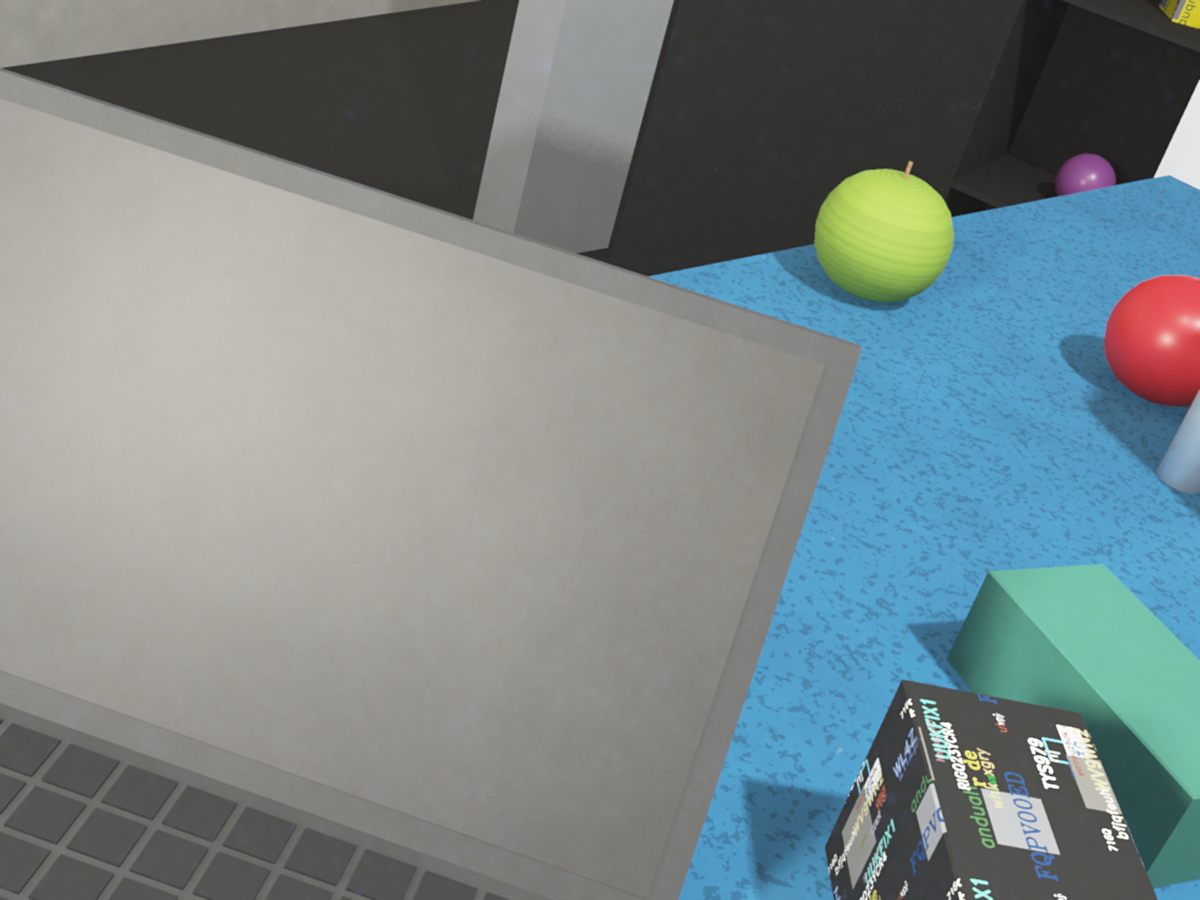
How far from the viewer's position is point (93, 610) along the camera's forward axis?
0.443m

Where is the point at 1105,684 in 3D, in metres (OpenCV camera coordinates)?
(0.185, 0.086, 0.532)

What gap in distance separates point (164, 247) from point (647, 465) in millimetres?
161

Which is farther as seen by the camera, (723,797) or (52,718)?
(723,797)

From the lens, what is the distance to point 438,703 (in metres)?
0.435

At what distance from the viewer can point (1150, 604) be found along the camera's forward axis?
2.232ft

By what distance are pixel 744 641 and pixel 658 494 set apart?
5.0cm

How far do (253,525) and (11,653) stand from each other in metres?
0.085

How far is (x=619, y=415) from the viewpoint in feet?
1.416

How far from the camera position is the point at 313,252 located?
438mm

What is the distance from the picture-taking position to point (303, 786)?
43.9cm

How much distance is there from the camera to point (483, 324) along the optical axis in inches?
17.10

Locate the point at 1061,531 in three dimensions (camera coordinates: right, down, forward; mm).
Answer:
(227, 40, 718)

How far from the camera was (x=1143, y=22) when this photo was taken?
1524 mm

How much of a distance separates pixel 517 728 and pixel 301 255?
156mm

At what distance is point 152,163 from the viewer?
0.442 meters

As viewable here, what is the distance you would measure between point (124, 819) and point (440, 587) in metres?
0.112

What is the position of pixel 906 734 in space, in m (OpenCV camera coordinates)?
(0.093, 0.086, 0.442)

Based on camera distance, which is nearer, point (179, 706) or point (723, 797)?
point (179, 706)

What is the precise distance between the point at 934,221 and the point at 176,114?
2574 mm
